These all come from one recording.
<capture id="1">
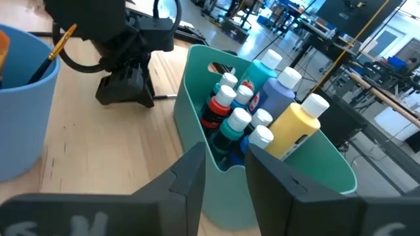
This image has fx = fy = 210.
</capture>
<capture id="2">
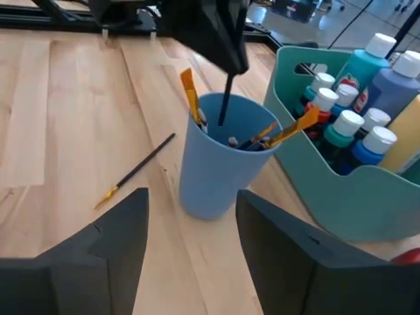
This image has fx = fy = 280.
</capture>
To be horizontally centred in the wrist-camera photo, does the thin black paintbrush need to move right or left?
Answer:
right
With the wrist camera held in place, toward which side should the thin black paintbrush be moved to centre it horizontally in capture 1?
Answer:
right
